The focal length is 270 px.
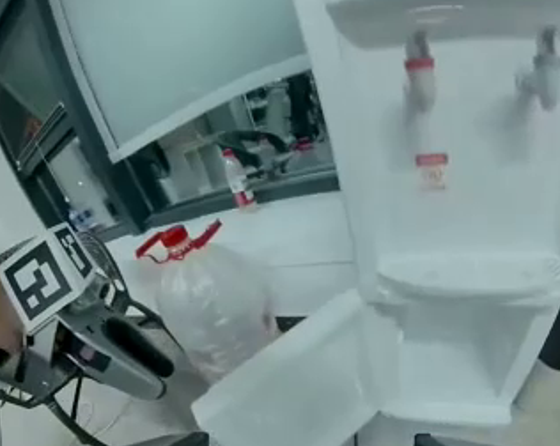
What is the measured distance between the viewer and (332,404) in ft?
1.28

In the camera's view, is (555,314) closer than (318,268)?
Yes

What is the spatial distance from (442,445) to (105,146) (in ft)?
4.89

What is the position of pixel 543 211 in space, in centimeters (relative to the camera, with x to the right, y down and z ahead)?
(28.8, -3.4, 22.4)

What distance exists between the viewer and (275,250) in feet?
2.34

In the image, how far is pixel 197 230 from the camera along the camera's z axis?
40.83 inches

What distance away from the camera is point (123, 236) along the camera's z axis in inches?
56.66

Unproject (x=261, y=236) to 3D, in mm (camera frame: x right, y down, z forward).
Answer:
(-54, 37, 792)

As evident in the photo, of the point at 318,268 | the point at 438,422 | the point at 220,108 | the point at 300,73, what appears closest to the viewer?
the point at 438,422

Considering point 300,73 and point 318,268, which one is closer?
point 318,268

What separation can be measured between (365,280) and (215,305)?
373mm

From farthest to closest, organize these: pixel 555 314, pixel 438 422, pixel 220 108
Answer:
pixel 220 108 → pixel 438 422 → pixel 555 314

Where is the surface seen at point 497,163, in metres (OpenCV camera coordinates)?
(0.221, -0.076, 0.236)

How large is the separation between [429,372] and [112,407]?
112.2 centimetres

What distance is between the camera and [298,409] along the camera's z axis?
352 mm

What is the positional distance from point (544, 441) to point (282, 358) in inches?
24.34

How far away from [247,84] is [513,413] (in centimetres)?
120.5

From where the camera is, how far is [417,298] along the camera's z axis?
286mm

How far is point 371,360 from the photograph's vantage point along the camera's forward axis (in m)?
0.42

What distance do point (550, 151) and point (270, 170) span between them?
3.115 ft

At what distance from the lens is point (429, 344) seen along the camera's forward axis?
492 mm

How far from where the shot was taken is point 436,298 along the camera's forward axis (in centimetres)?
26.8

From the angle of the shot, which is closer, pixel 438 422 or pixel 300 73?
pixel 438 422
